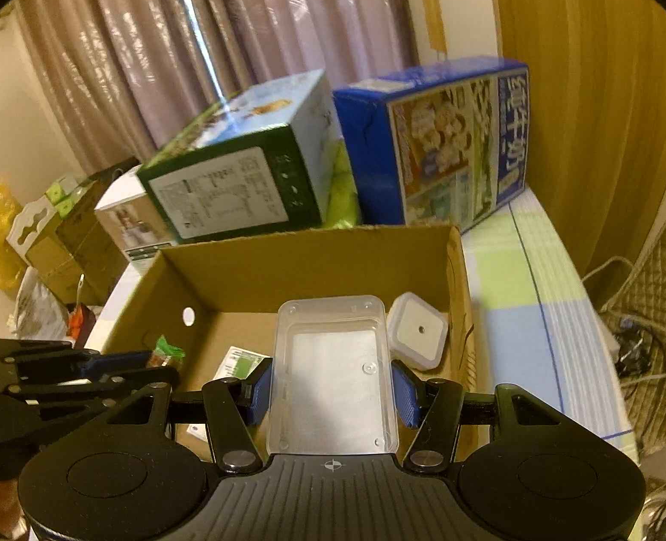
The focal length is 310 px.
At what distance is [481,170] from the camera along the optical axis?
384 mm

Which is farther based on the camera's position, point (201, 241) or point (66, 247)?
point (66, 247)

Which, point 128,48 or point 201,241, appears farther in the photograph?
point 128,48

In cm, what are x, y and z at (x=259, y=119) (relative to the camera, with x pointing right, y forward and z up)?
(-7.6, 30.3, 15.9)

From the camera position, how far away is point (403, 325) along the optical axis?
0.994ft

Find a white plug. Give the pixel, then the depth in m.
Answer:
(419,329), 0.305 m

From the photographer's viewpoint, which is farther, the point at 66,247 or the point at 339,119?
the point at 66,247

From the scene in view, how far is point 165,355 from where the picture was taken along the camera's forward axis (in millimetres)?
189

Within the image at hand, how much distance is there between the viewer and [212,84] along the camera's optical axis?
1124mm

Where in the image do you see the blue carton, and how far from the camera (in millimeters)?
(436, 139), 317 millimeters

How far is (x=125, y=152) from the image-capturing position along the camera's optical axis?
1376 millimetres

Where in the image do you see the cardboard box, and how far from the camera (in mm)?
[299, 255], 323 mm

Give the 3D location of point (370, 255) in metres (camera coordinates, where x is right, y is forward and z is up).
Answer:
(0.036, 0.306, 0.015)

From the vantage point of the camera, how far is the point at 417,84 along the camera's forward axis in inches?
10.94

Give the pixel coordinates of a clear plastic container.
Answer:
(333, 374)

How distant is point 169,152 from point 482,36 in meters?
0.528

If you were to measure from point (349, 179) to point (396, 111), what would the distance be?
0.162 metres

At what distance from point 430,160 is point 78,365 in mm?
374

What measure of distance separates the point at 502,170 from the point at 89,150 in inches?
78.51

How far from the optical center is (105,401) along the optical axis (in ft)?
0.379

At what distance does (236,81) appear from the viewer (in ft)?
3.688
